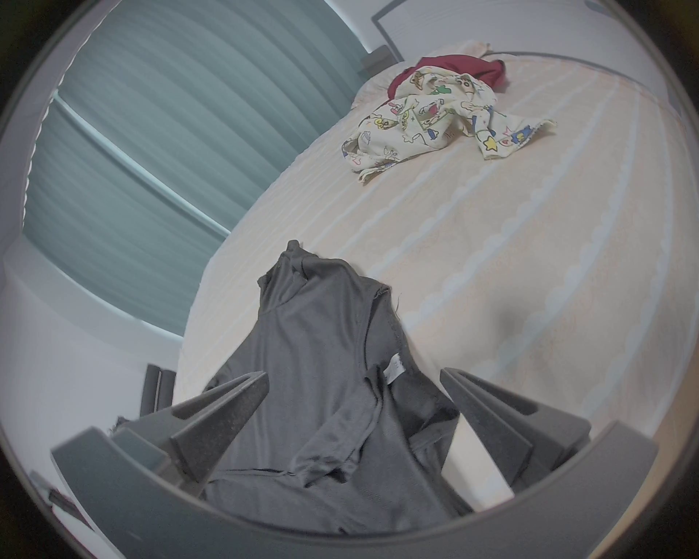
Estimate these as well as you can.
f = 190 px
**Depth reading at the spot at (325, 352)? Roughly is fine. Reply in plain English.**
That's 21 cm.

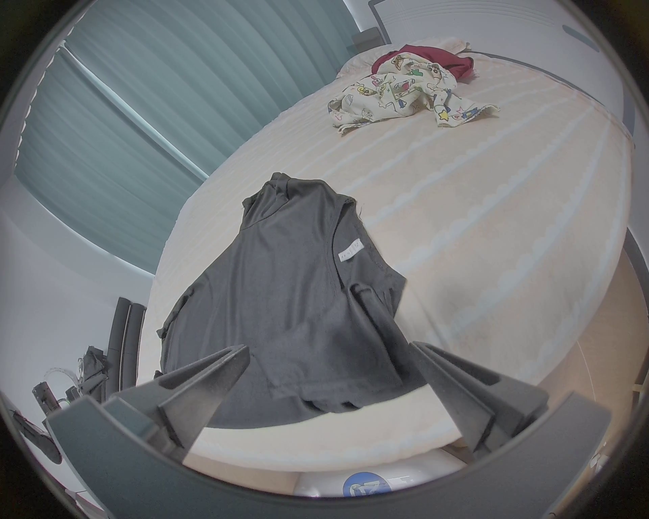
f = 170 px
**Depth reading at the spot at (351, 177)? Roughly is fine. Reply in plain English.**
That's 28 cm.

